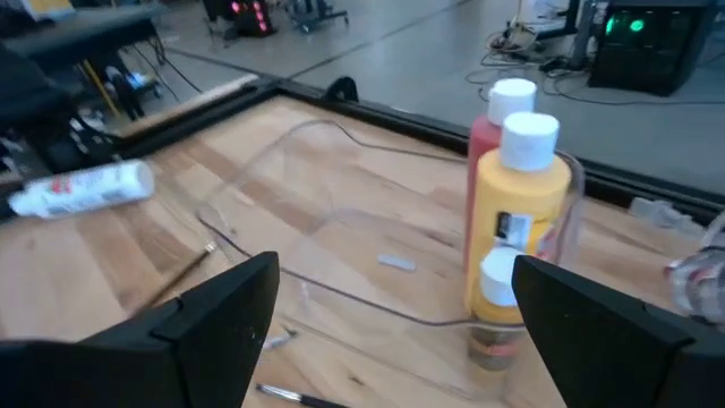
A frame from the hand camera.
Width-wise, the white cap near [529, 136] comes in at 27 mm.
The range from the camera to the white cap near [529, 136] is 184 mm.
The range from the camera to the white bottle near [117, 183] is 469 mm.
